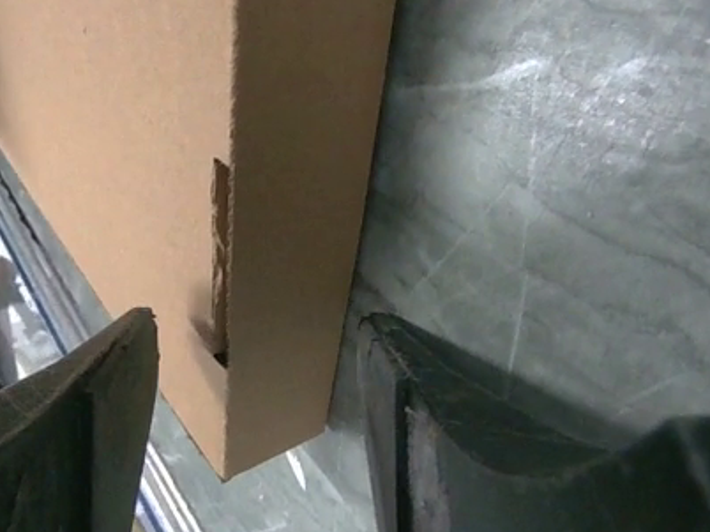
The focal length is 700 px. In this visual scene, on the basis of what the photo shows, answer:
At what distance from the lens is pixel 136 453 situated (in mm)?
125

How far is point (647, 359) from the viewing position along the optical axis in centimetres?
10.3

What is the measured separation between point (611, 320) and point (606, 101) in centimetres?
3.2

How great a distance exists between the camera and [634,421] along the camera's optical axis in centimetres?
10.9

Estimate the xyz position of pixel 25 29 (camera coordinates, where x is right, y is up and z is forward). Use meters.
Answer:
(-0.095, 0.069, 0.190)

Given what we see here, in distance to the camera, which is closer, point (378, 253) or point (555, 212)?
point (555, 212)

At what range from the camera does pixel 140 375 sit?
0.130 m

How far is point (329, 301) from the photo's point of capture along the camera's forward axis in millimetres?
152

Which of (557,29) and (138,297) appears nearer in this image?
(557,29)

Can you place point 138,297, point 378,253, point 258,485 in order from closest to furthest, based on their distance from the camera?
point 378,253, point 138,297, point 258,485

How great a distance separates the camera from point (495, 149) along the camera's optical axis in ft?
0.369

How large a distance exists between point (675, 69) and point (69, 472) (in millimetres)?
91

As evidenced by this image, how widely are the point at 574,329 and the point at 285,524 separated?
154 millimetres

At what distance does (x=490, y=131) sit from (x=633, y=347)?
39mm

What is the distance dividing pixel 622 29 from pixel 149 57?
84mm

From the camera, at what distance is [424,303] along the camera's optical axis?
139 millimetres

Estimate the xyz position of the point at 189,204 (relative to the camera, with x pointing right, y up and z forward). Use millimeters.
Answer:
(-33, 12, 134)

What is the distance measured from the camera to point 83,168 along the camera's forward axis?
0.600 ft

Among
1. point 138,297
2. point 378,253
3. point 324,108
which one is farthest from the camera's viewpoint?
point 138,297

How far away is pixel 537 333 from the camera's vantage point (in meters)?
0.118

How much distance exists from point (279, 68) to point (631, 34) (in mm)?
51

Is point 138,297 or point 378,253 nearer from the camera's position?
point 378,253

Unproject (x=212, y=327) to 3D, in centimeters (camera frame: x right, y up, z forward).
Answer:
(-3.0, -1.3, 14.4)
